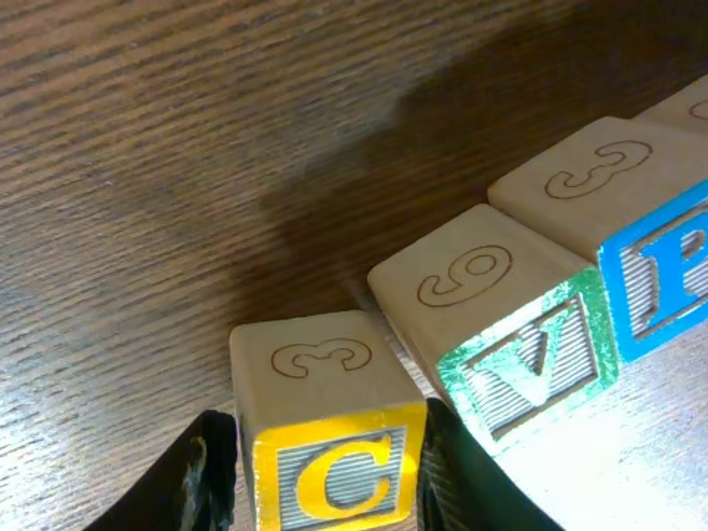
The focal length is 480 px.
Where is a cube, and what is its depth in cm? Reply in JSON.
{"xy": [490, 295], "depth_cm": 7.9}
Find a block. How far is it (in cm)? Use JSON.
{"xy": [643, 192], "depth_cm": 7.6}
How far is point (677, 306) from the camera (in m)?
0.082
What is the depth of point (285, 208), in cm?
9.0
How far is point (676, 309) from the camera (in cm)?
8.2
